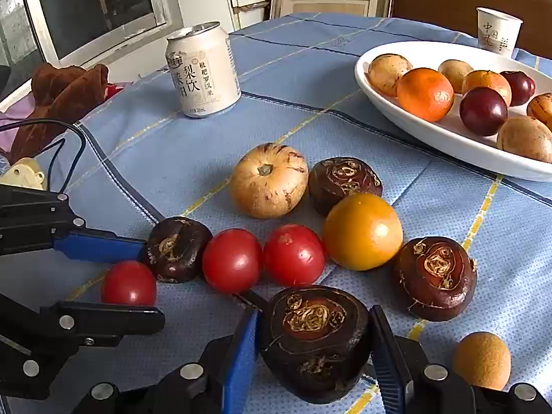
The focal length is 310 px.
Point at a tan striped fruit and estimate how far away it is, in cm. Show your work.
Location: (269, 180)
Opposite edges: (229, 181), (308, 181)
Apparent size = 308 − 229 = 79 px
True size ≈ 4.5 cm
Distance from the camera = focal length × true size / apparent size = 310 × 4.5 / 79 = 17.7 cm
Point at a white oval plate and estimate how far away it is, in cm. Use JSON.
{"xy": [464, 143], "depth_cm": 16.6}
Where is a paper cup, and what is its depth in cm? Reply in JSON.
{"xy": [498, 30], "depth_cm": 31.4}
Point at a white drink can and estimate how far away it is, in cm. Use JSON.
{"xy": [202, 68], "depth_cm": 24.1}
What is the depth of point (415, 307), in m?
0.129
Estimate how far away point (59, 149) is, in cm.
29.9
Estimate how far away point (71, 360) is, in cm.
12.2
